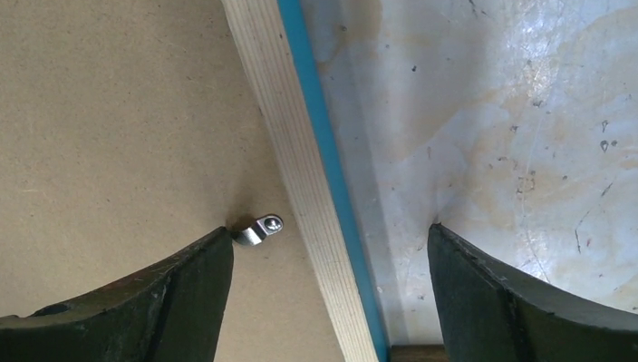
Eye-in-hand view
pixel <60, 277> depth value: 19.5 centimeters
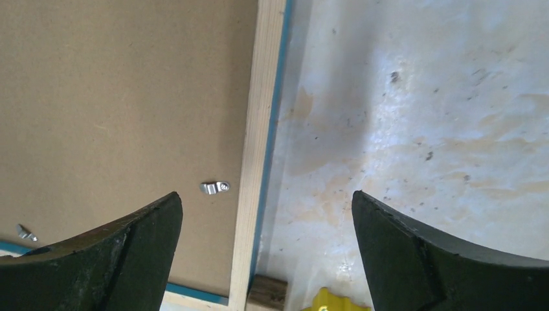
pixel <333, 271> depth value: 23.1 centimeters
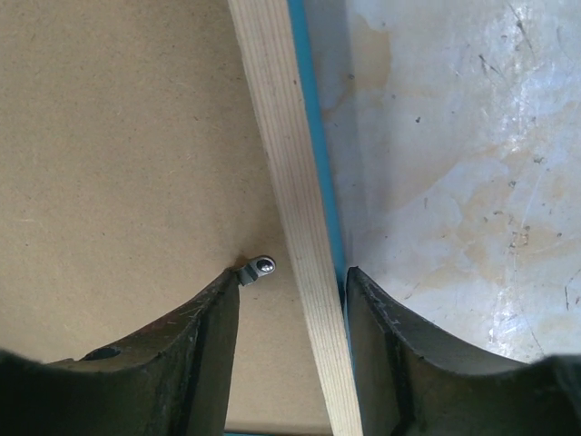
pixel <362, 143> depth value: 12.7 centimeters
